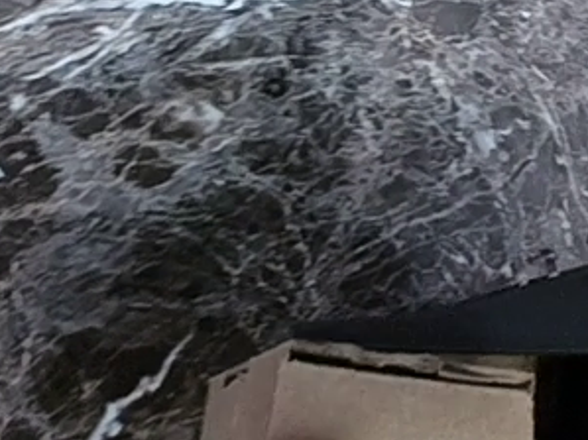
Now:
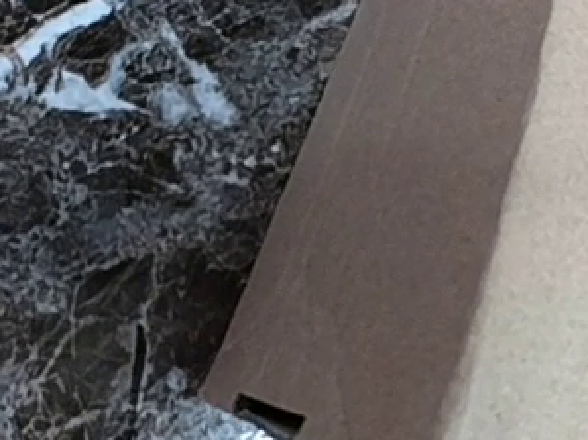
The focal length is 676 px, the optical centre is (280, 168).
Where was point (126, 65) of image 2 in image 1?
out of view
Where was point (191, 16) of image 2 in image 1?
out of view
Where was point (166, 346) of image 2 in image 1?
out of view
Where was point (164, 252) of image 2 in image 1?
out of view
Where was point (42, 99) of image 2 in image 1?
out of view
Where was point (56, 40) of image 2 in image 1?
out of view
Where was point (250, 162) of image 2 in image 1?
out of view
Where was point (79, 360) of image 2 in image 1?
out of view
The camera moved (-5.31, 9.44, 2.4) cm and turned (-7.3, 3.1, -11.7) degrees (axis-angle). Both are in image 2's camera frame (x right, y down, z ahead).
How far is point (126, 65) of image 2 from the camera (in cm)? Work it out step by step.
Same point in image 1: out of view, so can't triangulate
Depth ≈ 14.7 cm
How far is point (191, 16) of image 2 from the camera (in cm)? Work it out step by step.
Same point in image 1: out of view, so can't triangulate
Depth ≈ 15.5 cm
